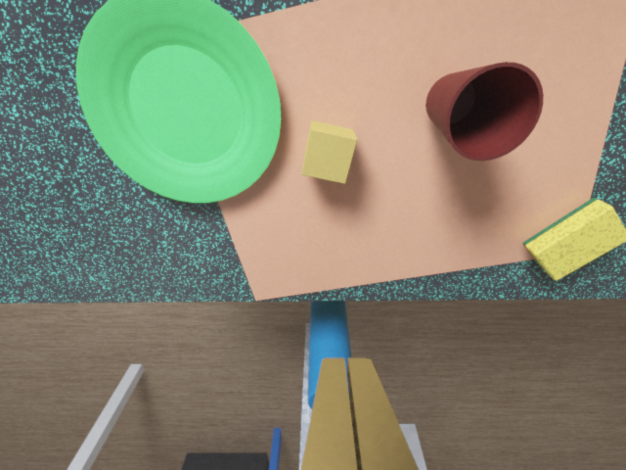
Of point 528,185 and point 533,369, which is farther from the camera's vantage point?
point 533,369

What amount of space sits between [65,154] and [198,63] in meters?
0.202

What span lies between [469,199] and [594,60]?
0.174 meters

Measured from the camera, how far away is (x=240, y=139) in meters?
0.351

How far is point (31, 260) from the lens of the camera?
44.9 cm

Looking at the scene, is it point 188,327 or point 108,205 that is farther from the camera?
point 188,327

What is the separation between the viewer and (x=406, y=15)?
0.296m

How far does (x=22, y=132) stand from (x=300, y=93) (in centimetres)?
32.4

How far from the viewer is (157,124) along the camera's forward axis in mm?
346

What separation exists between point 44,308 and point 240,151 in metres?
1.949

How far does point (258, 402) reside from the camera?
2060 millimetres

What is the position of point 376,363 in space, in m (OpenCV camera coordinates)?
(0.374, 0.762, 1.850)

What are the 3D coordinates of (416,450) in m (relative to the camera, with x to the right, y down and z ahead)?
(0.663, 1.385, 2.004)

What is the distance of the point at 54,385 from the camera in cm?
199.8

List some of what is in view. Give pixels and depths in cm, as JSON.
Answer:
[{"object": "cup", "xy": [486, 109], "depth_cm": 31.0}, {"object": "plate", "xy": [179, 97], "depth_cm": 33.2}, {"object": "block", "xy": [329, 152], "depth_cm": 31.5}, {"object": "sponge", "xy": [576, 238], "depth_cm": 38.1}]

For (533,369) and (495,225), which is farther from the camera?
(533,369)

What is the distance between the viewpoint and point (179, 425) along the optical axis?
220.6cm

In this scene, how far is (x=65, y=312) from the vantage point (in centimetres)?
168.2
